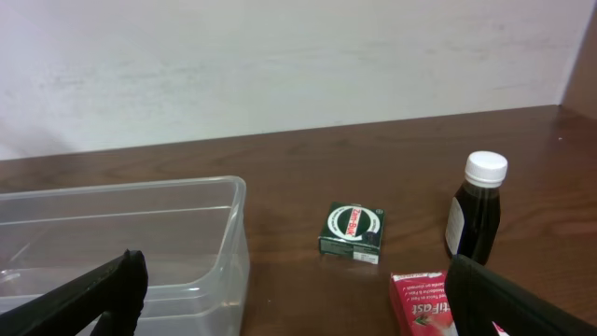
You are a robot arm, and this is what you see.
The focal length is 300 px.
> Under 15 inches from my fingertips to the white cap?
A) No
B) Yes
B)
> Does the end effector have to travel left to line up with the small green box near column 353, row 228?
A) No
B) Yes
A)
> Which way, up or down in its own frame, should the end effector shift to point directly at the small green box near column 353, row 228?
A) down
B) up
A)
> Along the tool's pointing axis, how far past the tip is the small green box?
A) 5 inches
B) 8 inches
B)
